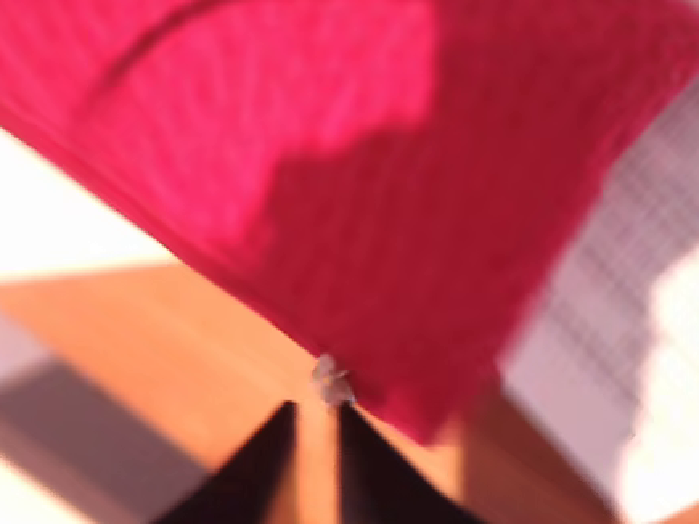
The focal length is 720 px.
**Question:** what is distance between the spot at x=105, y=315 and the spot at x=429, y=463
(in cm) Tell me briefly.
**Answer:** It comes to 14.4 cm.

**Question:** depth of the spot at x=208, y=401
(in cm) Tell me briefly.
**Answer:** 29.1 cm, roughly.

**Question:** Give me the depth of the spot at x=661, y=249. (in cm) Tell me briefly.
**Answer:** I'd say 22.3 cm.

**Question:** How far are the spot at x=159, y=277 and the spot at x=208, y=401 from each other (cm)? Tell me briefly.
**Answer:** Close to 5.4 cm.

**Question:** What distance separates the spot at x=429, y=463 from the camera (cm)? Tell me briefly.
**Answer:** The camera is 26.7 cm from the spot at x=429, y=463.

